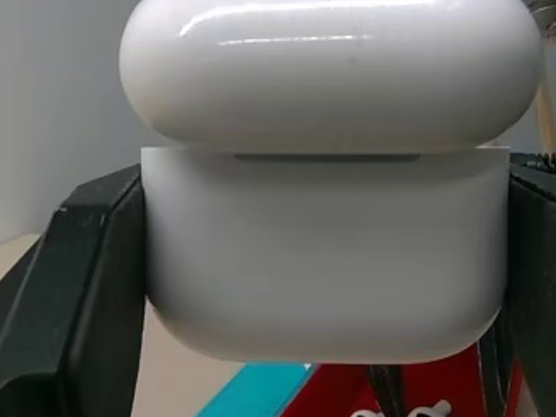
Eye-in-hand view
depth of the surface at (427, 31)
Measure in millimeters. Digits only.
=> 72
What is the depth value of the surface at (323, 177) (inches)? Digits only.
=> 3.4
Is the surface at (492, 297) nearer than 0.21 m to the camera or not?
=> Yes.
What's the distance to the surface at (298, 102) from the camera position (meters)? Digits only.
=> 0.076
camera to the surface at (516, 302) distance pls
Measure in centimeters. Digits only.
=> 8.9
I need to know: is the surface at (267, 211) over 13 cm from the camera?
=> No.
